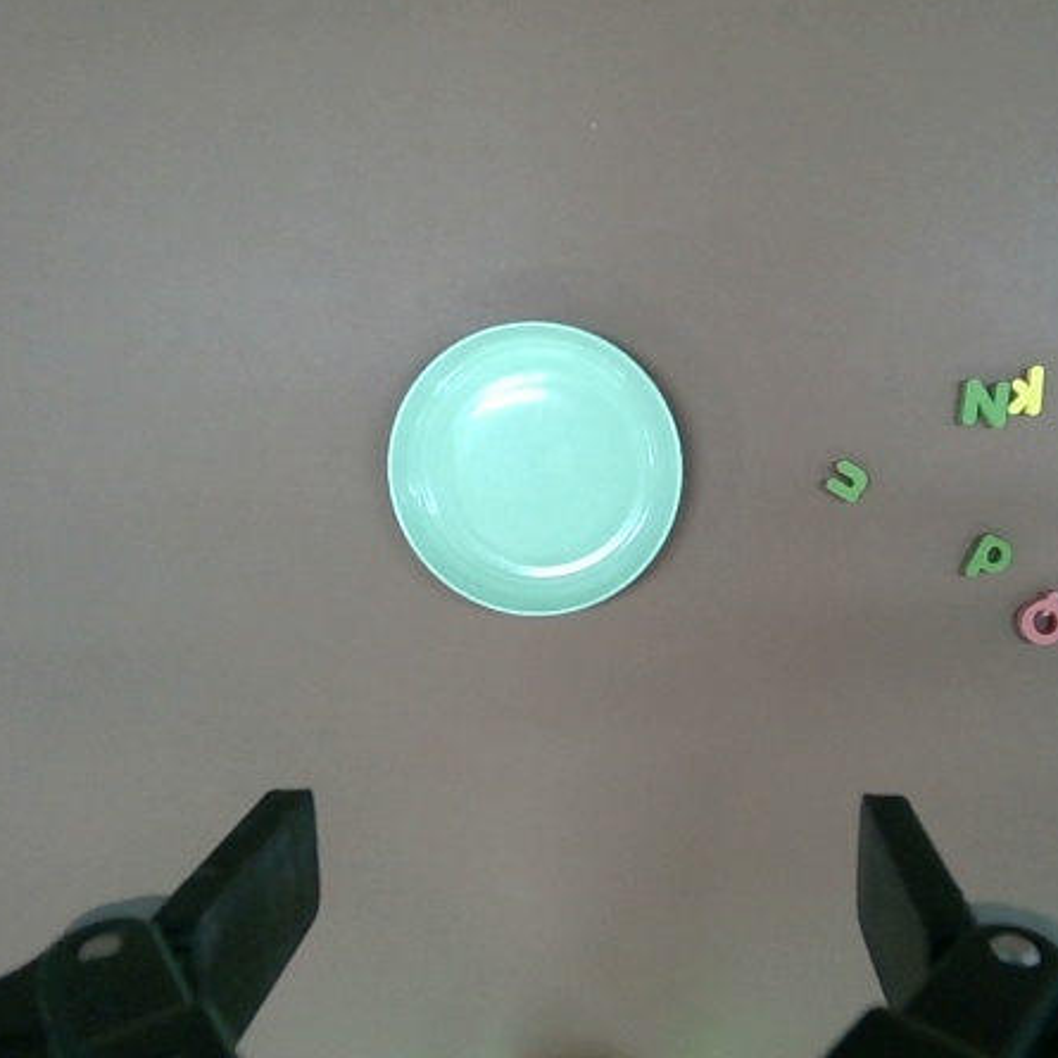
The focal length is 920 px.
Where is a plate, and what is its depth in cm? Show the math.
Location: (533, 441)
Opposite edges: (388, 468), (681, 468)
Span in pixels = 681 - 388 = 293 px
Real span ≈ 19.8 cm
Depth = focal length × real span / span in pixels = 920 × 19.8 / 293 = 62.2 cm
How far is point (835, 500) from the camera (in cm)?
64.4
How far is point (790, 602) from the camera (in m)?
0.654
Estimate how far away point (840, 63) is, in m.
0.608
